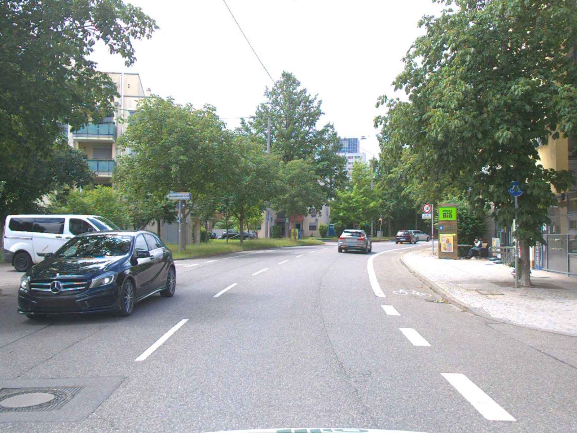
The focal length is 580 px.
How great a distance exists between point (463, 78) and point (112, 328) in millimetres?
11415

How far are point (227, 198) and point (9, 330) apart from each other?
32.8 m

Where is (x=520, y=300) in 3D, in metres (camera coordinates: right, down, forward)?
(5.50, 1.90, 13.77)

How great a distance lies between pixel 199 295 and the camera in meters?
13.4

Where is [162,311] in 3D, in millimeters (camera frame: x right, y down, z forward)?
(-2355, 1690, 10919)

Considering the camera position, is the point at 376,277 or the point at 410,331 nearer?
the point at 410,331

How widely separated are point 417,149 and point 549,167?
5383 millimetres

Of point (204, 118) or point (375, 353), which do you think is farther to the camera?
point (204, 118)

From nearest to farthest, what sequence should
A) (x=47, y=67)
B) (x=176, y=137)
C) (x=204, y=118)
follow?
(x=47, y=67) < (x=176, y=137) < (x=204, y=118)

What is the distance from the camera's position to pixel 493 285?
17337mm

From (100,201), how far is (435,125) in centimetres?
2805

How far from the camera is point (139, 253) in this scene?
11.1m

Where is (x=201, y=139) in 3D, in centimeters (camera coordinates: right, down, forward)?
(-476, -402, 3185)

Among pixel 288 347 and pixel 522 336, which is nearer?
pixel 288 347

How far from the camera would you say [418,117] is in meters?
17.1

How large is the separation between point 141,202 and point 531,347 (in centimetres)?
3785

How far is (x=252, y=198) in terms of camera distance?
4306cm

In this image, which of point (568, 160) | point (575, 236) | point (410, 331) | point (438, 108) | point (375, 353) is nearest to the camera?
point (375, 353)

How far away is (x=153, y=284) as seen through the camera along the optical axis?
11159 mm

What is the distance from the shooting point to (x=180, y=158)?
99.1 ft

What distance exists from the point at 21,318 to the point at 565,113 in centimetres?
1327

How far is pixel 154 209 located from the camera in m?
41.9

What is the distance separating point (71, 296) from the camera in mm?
9460
